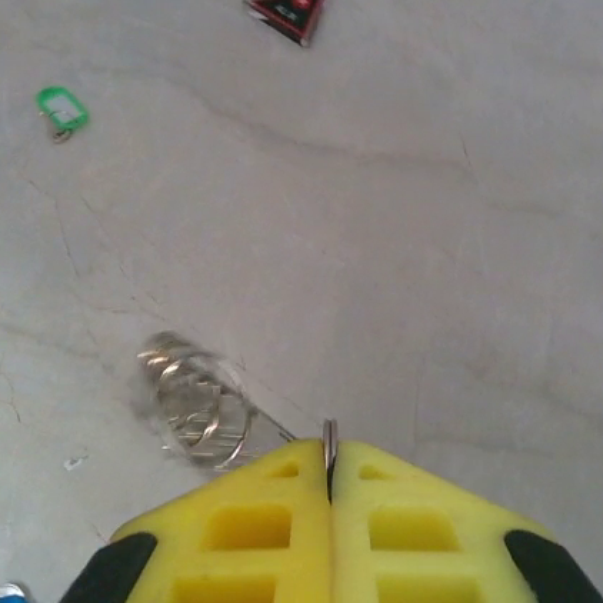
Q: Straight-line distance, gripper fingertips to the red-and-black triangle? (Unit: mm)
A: 395 millimetres.
